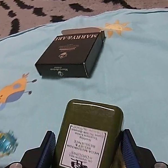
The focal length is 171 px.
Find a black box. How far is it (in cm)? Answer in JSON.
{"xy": [71, 58], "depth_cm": 19.8}
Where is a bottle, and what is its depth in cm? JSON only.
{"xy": [86, 146], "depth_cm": 10.3}
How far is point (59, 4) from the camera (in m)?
0.444
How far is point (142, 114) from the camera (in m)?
0.150
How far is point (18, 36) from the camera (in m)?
0.340
